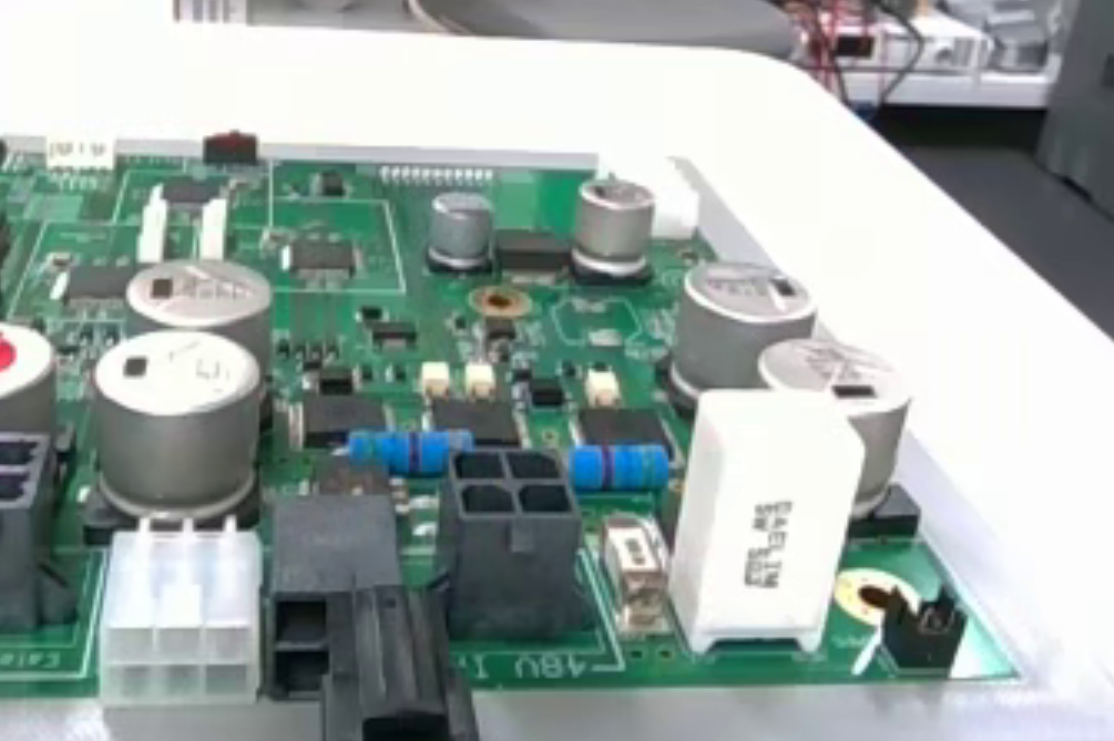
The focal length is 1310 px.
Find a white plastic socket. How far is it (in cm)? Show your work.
Position in the image: (191, 613)
Edge pixels: (181, 533), (181, 702)
Span in the image = 702 - 533 = 169 px
Physical span ~ 1.6 cm
Distance from the camera = focal length * physical span / span in the image = 1310 * 1.6 / 169 = 12.4 cm
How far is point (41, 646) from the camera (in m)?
0.13
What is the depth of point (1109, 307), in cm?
221.5
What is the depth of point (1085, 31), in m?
2.71
